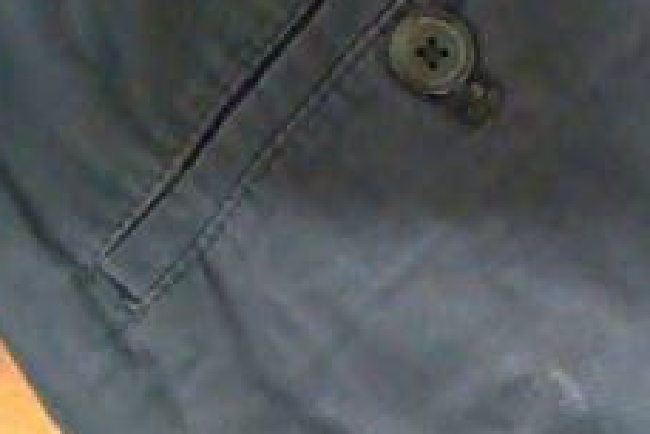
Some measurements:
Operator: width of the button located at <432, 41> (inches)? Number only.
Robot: 0.6
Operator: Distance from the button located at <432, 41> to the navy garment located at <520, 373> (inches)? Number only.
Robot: 2.4
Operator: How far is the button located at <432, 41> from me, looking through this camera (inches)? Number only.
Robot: 6.5
